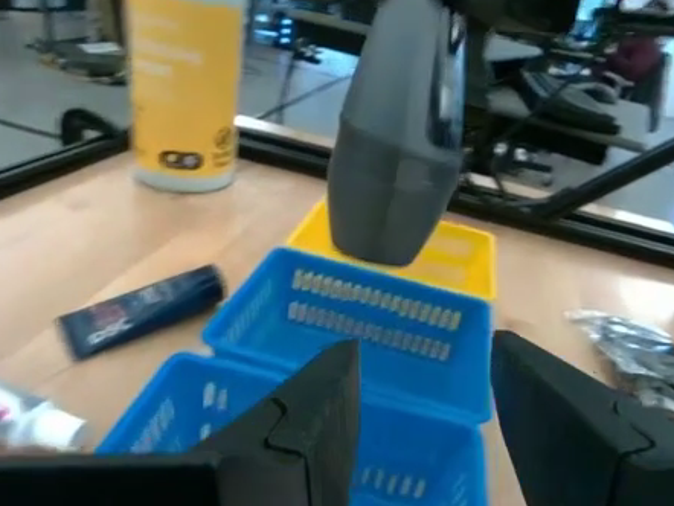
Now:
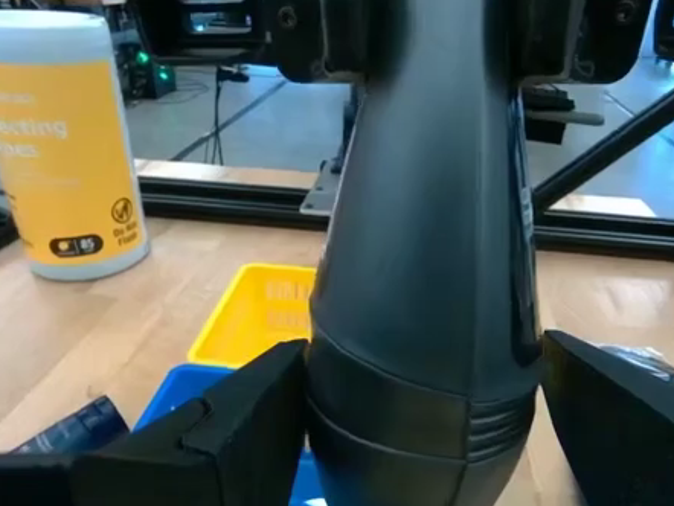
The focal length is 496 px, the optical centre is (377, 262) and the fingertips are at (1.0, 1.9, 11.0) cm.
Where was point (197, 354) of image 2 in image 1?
[291, 243]
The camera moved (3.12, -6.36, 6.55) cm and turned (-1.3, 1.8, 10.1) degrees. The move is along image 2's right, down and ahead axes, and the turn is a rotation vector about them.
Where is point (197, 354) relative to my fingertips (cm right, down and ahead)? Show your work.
Match in image 1: (291, 243)
Lens distortion: small
Without the rotation = (291, 243) rotated by (1.3, -1.8, -10.1) degrees = (272, 248)
Parallax in y = 248 - 354 = -106 px
Pixels from centre = 248 - 262 = -14 px
Depth = (focal length · move down - pixels from centre · move ahead) / parallax = (496 · (-6.36) - (-14) · 6.55) / (-106) = (-3154.56 - (-91.7)) / (-106) = -3062.86 / (-106) = 28.9 cm
Right of the camera = (x - centre x) · depth / focal length = (197 - 377) · 28.9 / 496 = -10.5 cm
Down from the camera = (y - centre y) · depth / focal length = (354 - 262) · 28.9 / 496 = 5.4 cm
From the fingertips = (right, down, depth) - fingertips = (-10.5, 5.4, 28.9) - (1.0, 1.9, 11.0) = (-11.5, 3.5, 17.9) cm
Would the fingertips close on that exact spot? no
